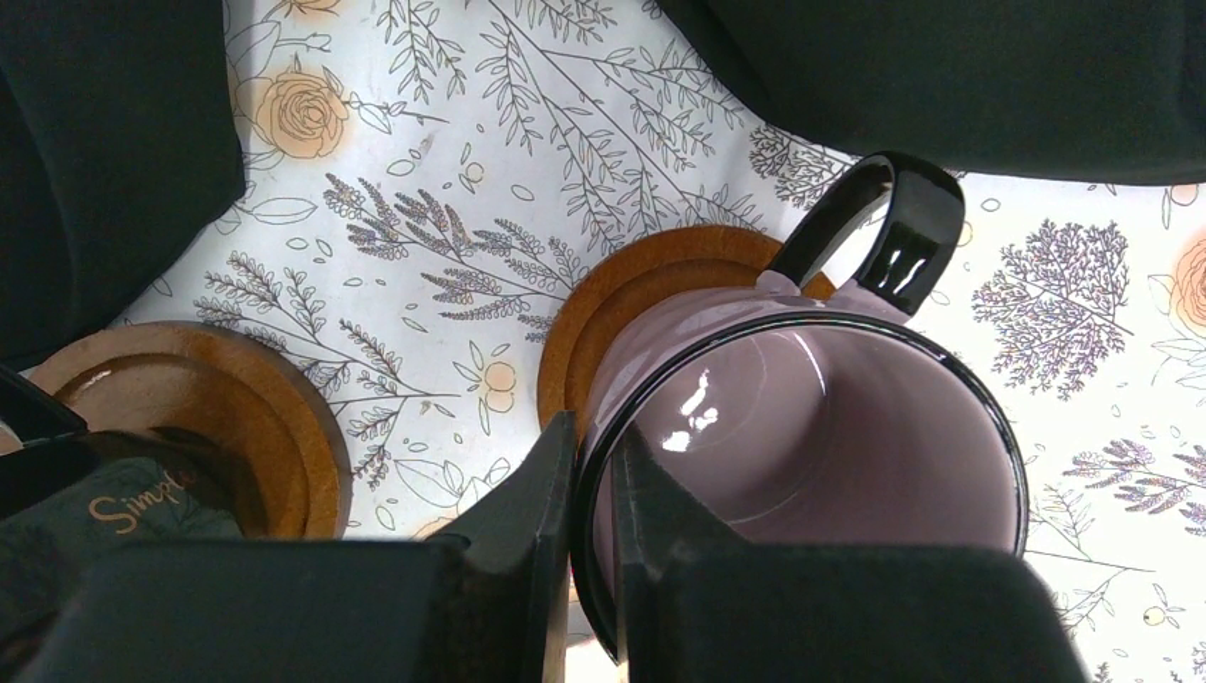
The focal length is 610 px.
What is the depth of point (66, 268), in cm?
18.0
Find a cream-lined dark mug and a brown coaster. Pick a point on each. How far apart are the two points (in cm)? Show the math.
Cream-lined dark mug: pixel (814, 419), depth ≈ 16.2 cm
Brown coaster: pixel (701, 256), depth ≈ 19.1 cm
Difference in the image plane ≈ 5.4 cm
Depth difference = 19.1 - 16.2 = 2.9 cm
Total distance = √(difference in the image plane² + depth difference²) = √(5.4² + 2.9²) = 6.1 cm
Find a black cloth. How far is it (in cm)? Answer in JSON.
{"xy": [118, 143], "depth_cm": 16.5}
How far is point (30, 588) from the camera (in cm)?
11.4
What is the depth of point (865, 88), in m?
0.161
